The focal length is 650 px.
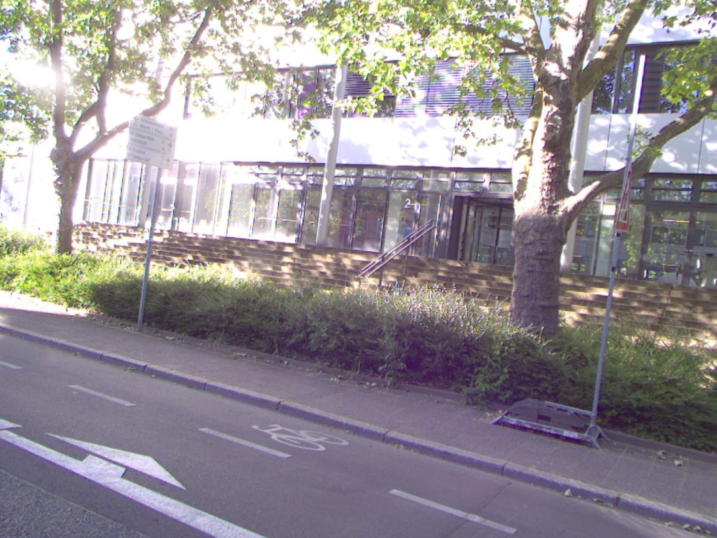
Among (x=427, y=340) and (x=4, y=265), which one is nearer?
(x=427, y=340)

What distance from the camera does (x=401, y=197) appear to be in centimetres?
2461

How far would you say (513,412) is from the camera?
746 centimetres

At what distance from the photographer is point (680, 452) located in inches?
282

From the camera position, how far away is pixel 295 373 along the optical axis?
9332 mm

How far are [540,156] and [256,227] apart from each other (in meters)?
21.3

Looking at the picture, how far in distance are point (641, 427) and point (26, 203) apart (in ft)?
90.9

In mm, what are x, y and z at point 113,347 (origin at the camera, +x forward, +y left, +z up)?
(9600, 3660, -1123)

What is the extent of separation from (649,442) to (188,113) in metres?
26.0

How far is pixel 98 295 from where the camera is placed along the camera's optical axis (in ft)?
39.8

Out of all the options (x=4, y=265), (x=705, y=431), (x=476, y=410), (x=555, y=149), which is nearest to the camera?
(x=705, y=431)

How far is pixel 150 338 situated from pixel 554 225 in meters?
6.63

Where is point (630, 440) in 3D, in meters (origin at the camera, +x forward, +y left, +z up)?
(7.40, -3.03, -1.85)

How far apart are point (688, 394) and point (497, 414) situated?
213 cm

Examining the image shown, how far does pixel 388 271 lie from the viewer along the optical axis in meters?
17.9

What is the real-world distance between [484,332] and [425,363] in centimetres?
88

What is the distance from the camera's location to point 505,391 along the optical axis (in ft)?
27.0

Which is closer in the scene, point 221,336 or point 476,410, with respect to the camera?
point 476,410

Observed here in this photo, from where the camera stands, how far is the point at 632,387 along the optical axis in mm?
7744

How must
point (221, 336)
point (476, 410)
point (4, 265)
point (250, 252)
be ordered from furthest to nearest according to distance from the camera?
point (250, 252), point (4, 265), point (221, 336), point (476, 410)

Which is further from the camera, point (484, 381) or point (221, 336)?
point (221, 336)

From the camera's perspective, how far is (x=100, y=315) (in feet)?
40.0

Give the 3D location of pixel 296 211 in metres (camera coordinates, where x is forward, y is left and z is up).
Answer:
(31.30, 2.99, 2.68)
